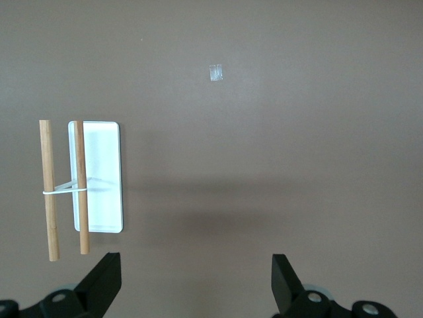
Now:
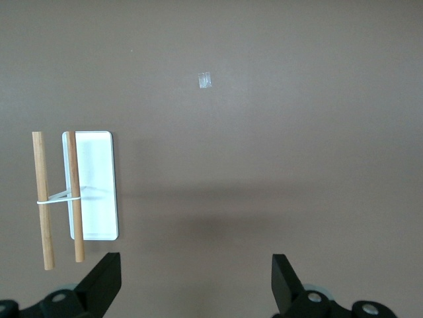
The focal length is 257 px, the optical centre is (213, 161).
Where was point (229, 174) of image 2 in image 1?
[237, 169]
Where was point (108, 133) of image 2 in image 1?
[115, 124]
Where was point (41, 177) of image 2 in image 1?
[47, 167]
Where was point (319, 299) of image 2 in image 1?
on the gripper
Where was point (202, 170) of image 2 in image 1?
[210, 165]
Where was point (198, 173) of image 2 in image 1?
[206, 168]
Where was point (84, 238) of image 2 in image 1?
[90, 229]
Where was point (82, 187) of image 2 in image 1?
[88, 178]
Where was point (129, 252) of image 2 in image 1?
[133, 245]
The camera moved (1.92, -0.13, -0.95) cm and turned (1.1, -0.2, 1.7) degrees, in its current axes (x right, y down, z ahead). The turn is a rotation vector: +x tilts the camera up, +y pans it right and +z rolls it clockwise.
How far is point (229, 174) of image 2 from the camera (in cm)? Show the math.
In image 1: (237, 169)
Lens distortion: small
Without the rotation = (237, 169) rotated by (-1.1, 0.2, -1.7) degrees = (238, 173)
Parallax in x = 238 − 229 = 9 px, too small to triangulate
Depth by eye ≈ 54.4 cm
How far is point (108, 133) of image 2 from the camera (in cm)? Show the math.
In image 1: (115, 124)
Lens distortion: small
Without the rotation = (115, 124) rotated by (-1.1, 0.2, -1.7) degrees = (115, 132)
Parallax in x = 115 − 108 = 7 px, too small to triangulate
Depth by eye ≈ 54.2 cm
